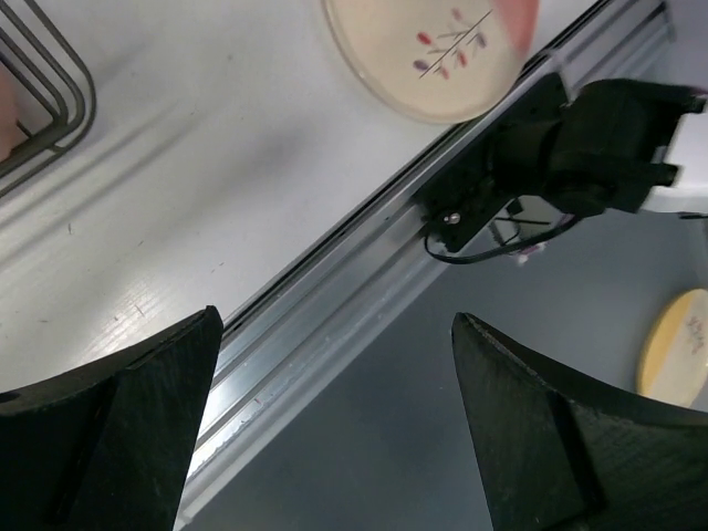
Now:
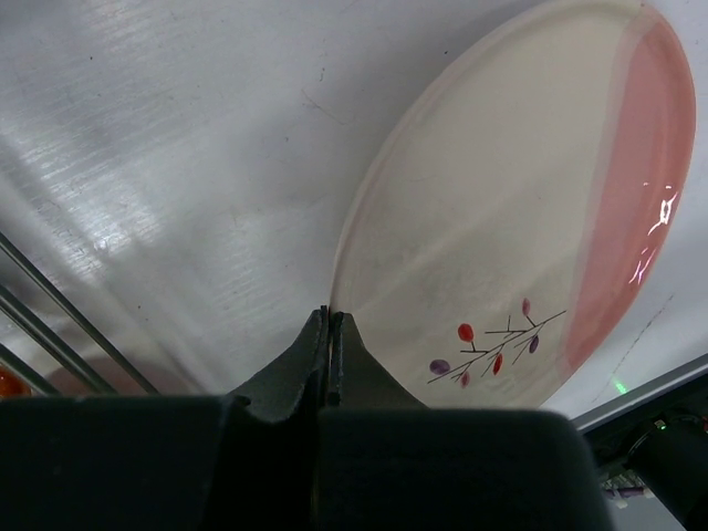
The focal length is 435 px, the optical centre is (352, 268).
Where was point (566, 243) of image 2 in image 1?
out of view
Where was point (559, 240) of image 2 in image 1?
out of view
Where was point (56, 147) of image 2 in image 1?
out of view
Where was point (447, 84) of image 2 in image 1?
out of view
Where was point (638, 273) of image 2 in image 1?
out of view
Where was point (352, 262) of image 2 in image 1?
out of view
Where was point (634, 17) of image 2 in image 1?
out of view
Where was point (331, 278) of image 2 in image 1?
out of view
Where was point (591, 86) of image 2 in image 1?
out of view
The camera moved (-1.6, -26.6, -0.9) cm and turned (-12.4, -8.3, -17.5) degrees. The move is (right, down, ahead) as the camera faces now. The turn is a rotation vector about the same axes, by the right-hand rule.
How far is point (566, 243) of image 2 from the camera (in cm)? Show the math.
In image 1: out of view, so can't triangulate
Depth ≈ 23.5 cm
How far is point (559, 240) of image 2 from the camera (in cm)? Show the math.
In image 1: out of view, so can't triangulate
Depth ≈ 23.3 cm
